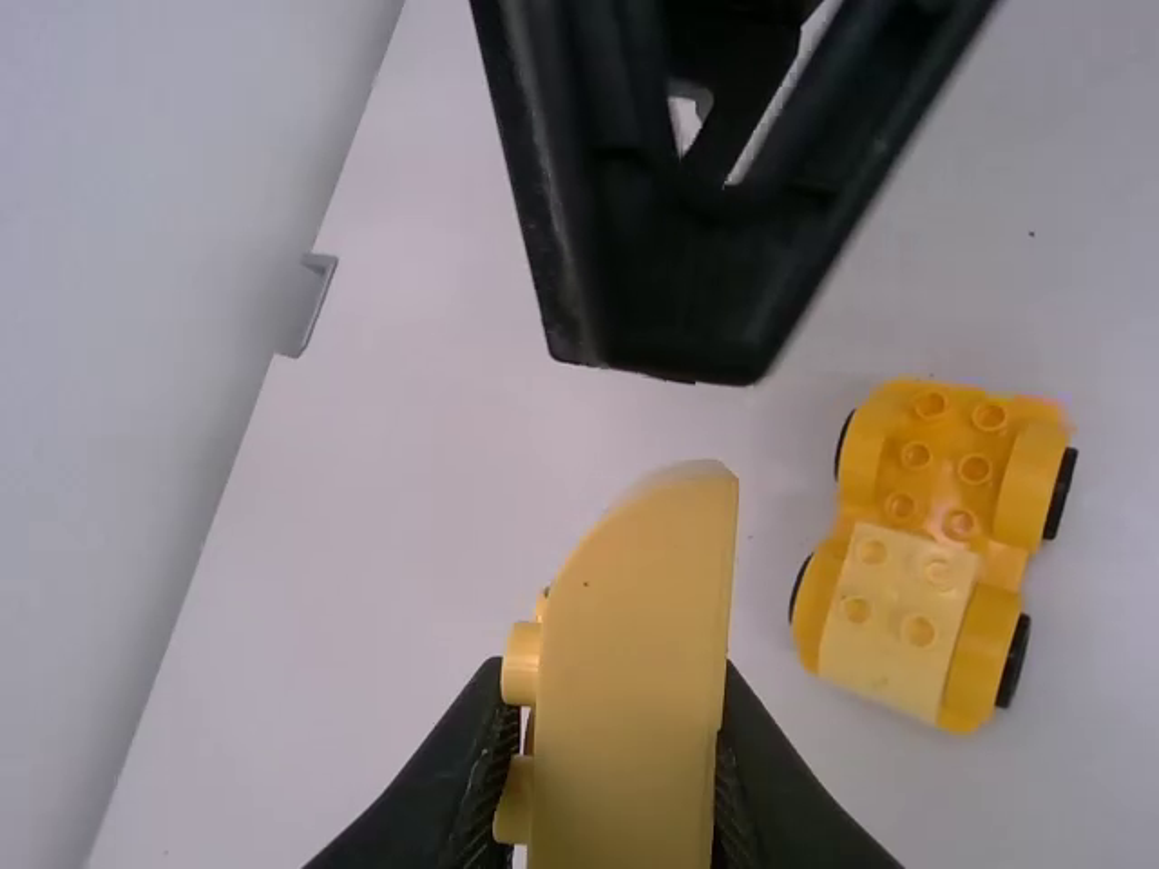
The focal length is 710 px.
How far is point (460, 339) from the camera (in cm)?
35.0
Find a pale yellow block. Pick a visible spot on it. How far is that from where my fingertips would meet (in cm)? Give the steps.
Where the fingertips would meet: at (598, 697), depth ≈ 9.5 cm
Pale yellow block: at (902, 589), depth ≈ 18.6 cm
Forward = object depth - fingertip depth = 18.6 - 9.5 = 9.1 cm
Right of the fingertips ≈ 8.1 cm
Down from the fingertips ≈ 0.5 cm
Straight-line distance = sqrt(forward^2 + right^2 + down^2) = sqrt(9.1^2 + 8.1^2 + 0.5^2) = 12.2 cm
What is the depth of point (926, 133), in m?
0.253
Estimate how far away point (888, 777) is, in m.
0.212
